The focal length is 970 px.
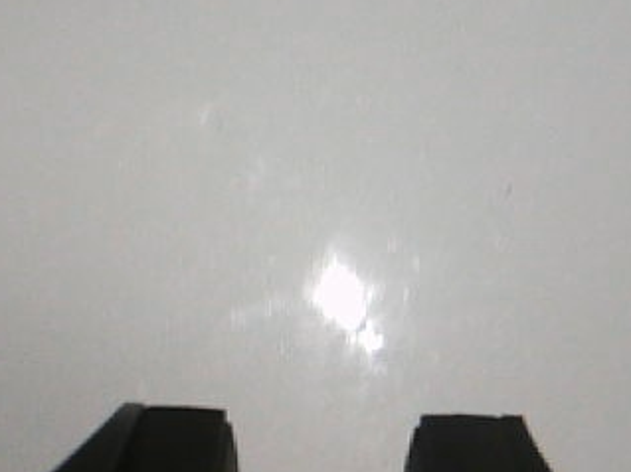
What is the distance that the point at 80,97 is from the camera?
586mm

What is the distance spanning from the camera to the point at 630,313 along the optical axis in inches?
18.14

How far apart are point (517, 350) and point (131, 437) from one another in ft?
1.226

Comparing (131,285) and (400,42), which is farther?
(400,42)

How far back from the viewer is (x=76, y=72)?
1.955 feet

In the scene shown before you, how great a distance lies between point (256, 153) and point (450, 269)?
0.131m

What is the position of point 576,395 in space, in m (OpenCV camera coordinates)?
(0.121, 0.074, 0.448)

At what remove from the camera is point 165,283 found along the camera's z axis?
1.695 ft

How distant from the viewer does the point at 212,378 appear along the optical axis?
1.598 ft

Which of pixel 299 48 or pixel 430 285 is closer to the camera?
pixel 430 285

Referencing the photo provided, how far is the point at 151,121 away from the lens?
1.863 ft

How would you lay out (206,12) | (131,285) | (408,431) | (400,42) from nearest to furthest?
(408,431)
(131,285)
(400,42)
(206,12)

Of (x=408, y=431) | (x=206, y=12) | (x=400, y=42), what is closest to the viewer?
(x=408, y=431)

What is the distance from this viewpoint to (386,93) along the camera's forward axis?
0.544 m

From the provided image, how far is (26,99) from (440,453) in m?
0.531

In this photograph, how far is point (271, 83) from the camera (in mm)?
563

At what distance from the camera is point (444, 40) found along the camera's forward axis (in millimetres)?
553

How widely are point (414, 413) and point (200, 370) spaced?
111 mm

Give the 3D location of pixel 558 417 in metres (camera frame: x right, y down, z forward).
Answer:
(0.112, 0.084, 0.445)

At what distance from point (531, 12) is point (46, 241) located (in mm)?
301

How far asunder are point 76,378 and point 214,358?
2.91 inches

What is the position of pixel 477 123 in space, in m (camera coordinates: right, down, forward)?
(0.088, -0.061, 0.524)

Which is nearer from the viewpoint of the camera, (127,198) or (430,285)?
(430,285)
